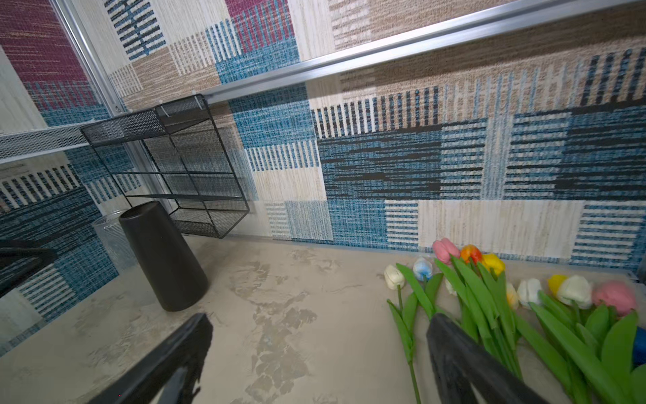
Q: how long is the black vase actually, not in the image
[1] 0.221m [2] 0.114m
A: [1] 0.221m
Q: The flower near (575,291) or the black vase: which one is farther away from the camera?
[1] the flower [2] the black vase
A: [2] the black vase
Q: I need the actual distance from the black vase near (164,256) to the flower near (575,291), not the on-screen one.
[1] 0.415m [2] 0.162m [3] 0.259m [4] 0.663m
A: [4] 0.663m
